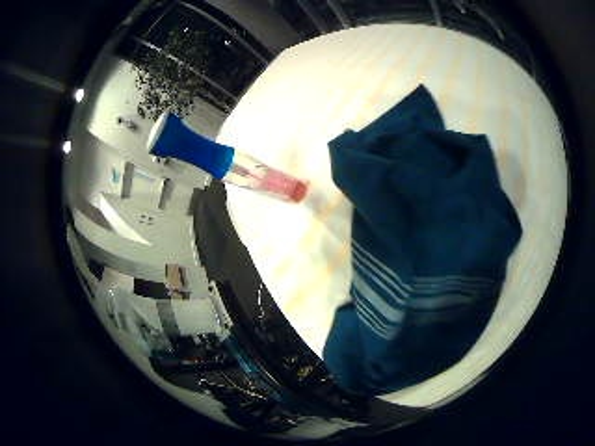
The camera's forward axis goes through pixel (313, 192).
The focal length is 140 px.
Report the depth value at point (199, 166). Depth: 14.9 cm.
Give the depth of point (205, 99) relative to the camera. Approximately 202.3 cm.
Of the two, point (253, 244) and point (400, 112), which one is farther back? Point (253, 244) is the farther one.
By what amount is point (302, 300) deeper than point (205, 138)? The gap is 5.4 cm.
